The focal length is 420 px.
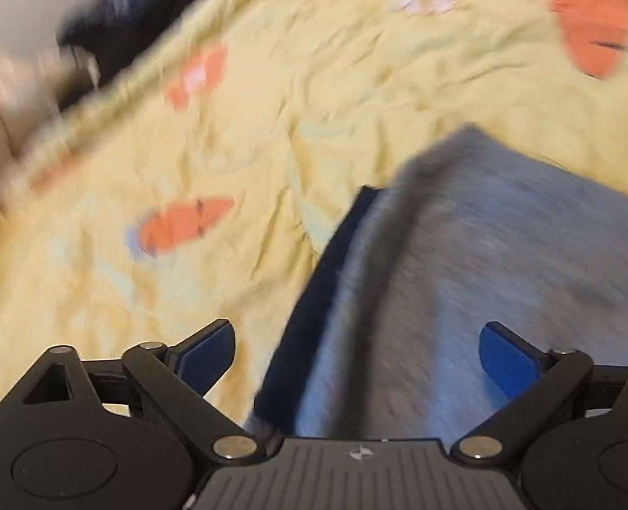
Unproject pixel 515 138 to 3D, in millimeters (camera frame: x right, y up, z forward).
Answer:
(129, 75, 240)

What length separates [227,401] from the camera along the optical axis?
223 millimetres

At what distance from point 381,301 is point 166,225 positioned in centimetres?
18.8

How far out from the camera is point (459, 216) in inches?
8.50

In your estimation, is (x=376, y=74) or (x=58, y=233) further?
(x=58, y=233)

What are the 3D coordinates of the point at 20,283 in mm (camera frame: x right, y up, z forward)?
(-310, -35, 360)

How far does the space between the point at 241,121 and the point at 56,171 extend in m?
0.28

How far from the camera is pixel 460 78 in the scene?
0.909 feet

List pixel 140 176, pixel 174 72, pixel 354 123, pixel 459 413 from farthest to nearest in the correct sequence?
pixel 174 72 > pixel 140 176 > pixel 354 123 > pixel 459 413

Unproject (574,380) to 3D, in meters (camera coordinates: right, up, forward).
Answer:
(0.050, -0.026, 0.068)

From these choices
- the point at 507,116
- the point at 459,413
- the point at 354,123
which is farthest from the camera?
the point at 354,123

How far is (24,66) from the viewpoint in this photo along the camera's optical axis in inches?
22.09

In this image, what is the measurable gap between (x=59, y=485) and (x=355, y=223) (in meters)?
0.20

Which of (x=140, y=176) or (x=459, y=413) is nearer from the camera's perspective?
(x=459, y=413)

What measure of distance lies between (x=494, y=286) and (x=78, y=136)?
503 millimetres

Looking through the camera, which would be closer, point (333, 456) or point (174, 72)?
point (333, 456)

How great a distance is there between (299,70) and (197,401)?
13.10 inches

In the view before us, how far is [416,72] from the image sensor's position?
0.963 ft

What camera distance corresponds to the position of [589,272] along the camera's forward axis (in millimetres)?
175

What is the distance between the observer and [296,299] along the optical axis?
24.0 cm

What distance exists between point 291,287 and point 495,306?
11.6 centimetres

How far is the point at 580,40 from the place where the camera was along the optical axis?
252 millimetres

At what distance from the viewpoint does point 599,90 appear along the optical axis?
0.23 m
